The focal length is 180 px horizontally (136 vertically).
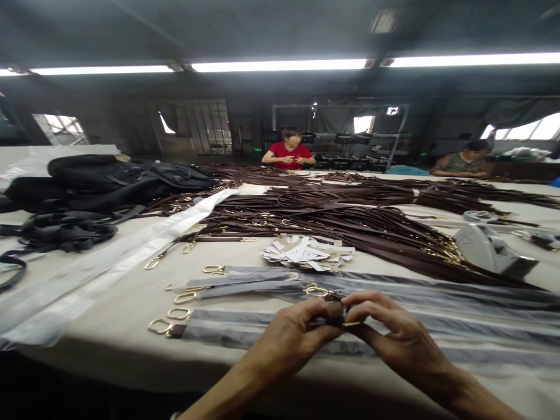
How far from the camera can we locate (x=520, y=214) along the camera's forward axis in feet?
2.63

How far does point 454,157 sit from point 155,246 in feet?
8.77

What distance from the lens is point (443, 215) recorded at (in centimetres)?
80.1

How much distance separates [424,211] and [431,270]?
53.3 cm

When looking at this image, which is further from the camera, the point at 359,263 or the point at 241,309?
the point at 359,263

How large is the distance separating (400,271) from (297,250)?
0.28 metres

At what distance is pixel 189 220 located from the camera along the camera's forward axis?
72.1 cm

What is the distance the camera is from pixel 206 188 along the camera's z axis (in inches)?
41.26

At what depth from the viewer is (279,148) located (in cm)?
194.6

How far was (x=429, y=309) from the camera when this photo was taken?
0.36m

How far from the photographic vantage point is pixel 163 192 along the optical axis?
983mm

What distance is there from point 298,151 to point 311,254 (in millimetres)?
1833

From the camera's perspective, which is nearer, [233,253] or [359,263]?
[359,263]

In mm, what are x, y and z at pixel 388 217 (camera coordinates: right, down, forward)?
(426, 37, 676)

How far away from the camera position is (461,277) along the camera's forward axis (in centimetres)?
42.6

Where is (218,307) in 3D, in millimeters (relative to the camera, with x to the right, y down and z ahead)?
(-125, 266, 395)

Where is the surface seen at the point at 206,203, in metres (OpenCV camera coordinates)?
(-0.334, -0.045, 0.841)

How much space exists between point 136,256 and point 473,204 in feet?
4.71

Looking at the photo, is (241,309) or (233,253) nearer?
(241,309)

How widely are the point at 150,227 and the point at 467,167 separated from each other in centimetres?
275.3

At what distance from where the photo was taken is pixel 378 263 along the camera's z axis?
49.3 cm
